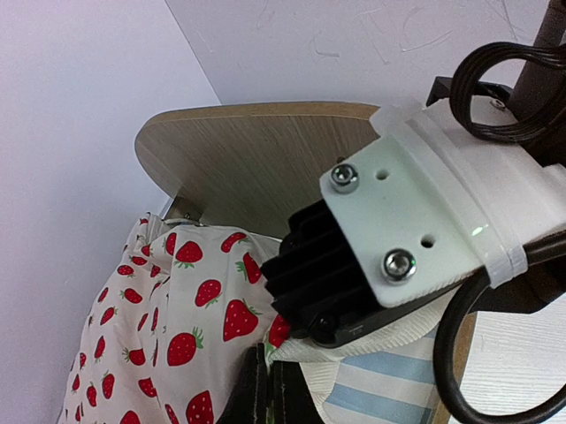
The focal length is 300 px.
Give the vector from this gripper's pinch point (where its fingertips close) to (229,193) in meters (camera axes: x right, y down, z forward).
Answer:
(-0.045, -0.067, 0.209)

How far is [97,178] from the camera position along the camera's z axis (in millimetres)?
463

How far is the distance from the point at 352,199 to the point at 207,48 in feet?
2.150

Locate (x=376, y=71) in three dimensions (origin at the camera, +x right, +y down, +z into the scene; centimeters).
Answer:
(19.0, -25.2, 50.4)

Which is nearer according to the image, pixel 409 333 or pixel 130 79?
pixel 409 333

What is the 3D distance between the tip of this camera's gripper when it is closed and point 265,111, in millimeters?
137

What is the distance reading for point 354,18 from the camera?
435 millimetres

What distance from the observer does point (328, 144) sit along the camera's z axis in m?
0.176

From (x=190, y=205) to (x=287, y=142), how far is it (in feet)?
0.759

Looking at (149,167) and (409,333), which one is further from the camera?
(149,167)

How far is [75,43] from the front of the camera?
0.375 meters

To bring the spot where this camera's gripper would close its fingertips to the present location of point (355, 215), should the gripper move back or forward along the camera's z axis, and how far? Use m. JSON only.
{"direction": "back", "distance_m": 0.030}

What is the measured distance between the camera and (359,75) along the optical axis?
20.66 inches

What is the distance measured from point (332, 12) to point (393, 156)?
499 millimetres

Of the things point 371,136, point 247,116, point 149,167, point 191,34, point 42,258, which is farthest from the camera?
point 191,34

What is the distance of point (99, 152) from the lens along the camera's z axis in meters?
0.459

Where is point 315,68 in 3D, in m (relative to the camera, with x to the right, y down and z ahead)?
(0.081, -0.274, 0.550)

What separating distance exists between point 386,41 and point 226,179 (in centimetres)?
39.3

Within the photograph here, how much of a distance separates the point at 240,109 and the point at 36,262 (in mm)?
429

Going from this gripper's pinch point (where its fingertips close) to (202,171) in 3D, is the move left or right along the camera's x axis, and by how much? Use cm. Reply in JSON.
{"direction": "left", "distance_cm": 6.8}

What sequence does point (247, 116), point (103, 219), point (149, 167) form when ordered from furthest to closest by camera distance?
1. point (103, 219)
2. point (149, 167)
3. point (247, 116)

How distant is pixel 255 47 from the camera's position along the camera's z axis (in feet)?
1.825

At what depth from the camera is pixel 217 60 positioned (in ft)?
2.019

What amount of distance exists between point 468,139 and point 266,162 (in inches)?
6.66

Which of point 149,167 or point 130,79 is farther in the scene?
point 130,79

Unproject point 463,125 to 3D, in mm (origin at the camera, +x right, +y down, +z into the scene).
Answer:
(47, -20, 63)

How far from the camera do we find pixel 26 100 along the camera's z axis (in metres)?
0.326
